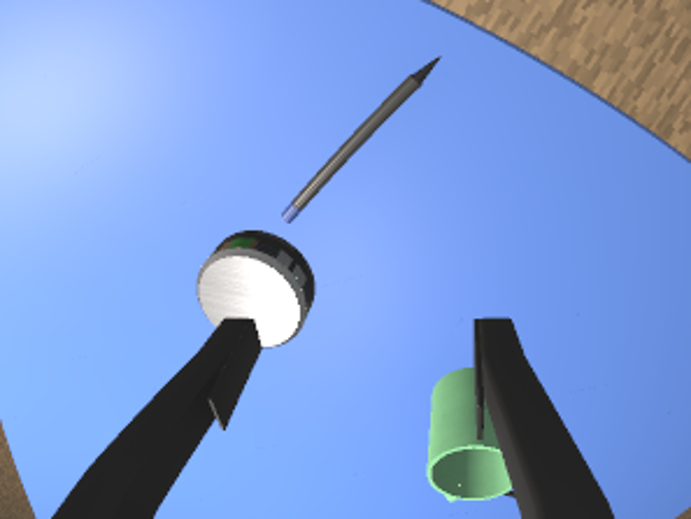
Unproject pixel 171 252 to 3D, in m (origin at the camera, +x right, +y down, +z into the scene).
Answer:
(-0.140, -0.007, 0.385)

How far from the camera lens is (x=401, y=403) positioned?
1.372ft

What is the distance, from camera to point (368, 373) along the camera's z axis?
1.336 ft

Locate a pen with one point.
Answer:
[357, 140]

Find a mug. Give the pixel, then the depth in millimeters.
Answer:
(459,431), 329 millimeters

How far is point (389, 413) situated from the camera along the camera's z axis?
1.400ft

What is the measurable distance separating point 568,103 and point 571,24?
2.963ft

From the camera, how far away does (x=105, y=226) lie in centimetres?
38.6

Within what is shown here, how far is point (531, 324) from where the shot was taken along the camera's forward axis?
35.3cm

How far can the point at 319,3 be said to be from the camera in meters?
0.27

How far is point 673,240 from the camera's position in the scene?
295 millimetres

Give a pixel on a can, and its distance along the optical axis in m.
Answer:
(257, 285), 0.339 m

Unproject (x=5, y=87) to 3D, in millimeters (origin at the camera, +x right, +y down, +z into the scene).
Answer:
(-291, -146, 340)

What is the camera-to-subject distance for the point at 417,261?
34.6 cm
